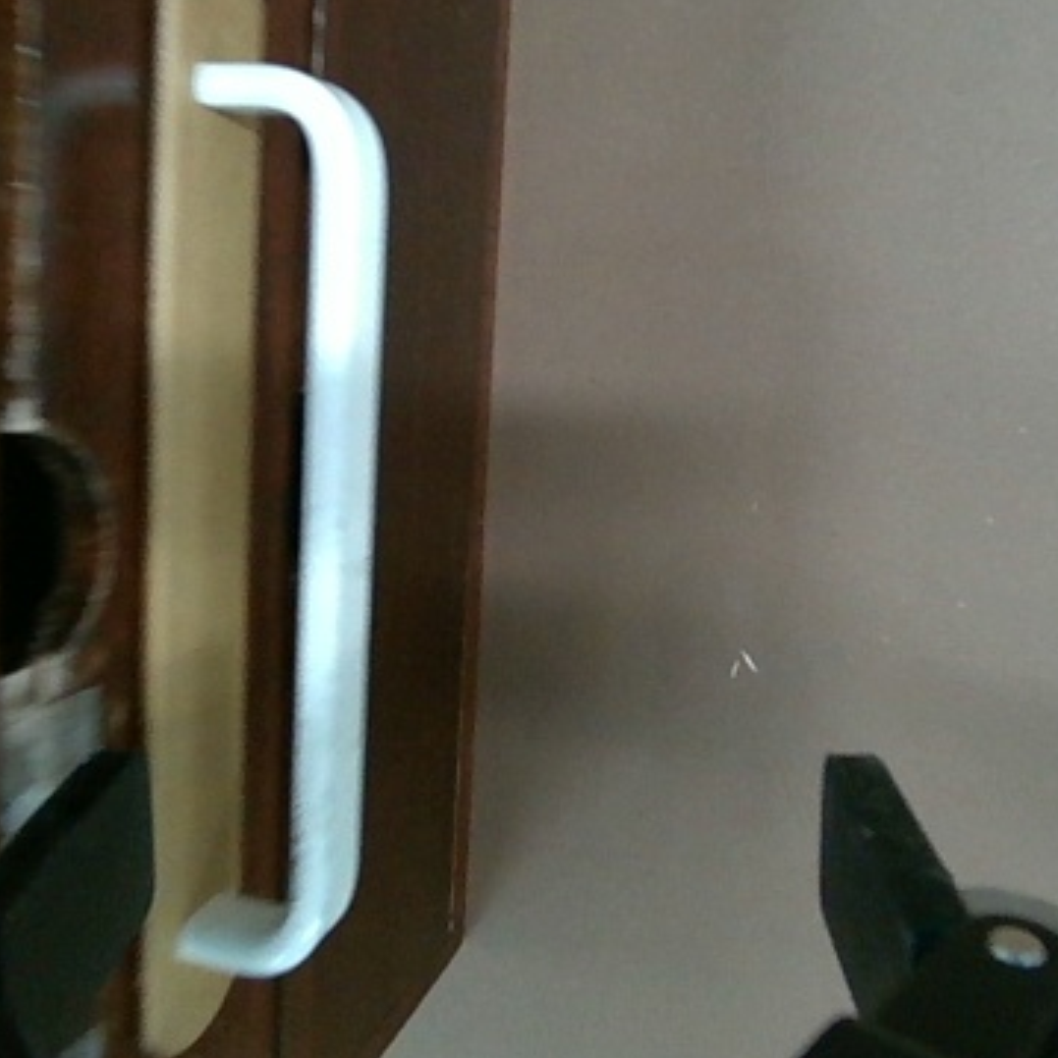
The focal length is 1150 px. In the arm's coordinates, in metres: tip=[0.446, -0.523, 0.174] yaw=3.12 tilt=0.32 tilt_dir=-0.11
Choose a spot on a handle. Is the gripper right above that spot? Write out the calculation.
Handle: at (331, 490)
Where the gripper would land: (720, 555)
Gap right in the picture ≈ -0.039 m
Gap up in the picture ≈ 0.041 m
Picture right, in the arm's axes = (cos(yaw), sin(yaw)) = (cos(3.12), sin(3.12)) = (-1.000, 0.022)
Picture up, in the arm's axes = (-sin(yaw), cos(yaw)) = (-0.022, -1.000)
Move = gap right * picture right + gap up * picture up = -0.039 * (-1.000, 0.022) + 0.041 * (-0.022, -1.000) = (0.038, -0.042) m
Goal = tip + move = (0.446, -0.523) + (0.038, -0.042) = (0.484, -0.565) m
Distance to move = sqrt(0.038^2 + (-0.042)^2) = 0.057 m
Lined up (within 0.02 m)? 0.057 >= 0.02, so no
